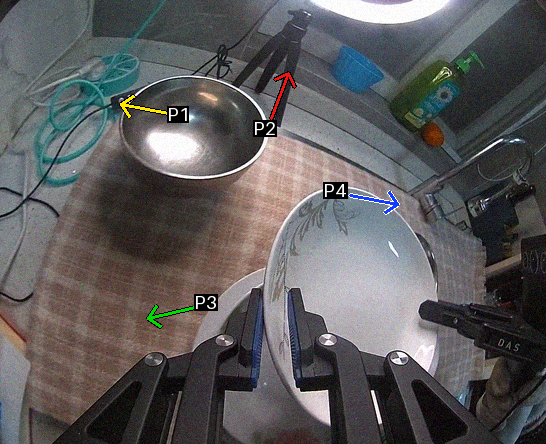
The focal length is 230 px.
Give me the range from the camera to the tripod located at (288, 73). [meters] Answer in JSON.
{"value_m": 0.306}

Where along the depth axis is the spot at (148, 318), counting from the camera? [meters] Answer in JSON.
{"value_m": 0.174}

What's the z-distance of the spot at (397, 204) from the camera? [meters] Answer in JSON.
{"value_m": 0.399}

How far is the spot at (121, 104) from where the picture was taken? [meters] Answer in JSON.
{"value_m": 0.256}

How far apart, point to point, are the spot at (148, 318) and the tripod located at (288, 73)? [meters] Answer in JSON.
{"value_m": 0.366}

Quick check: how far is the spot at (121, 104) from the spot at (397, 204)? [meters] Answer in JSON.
{"value_m": 0.501}

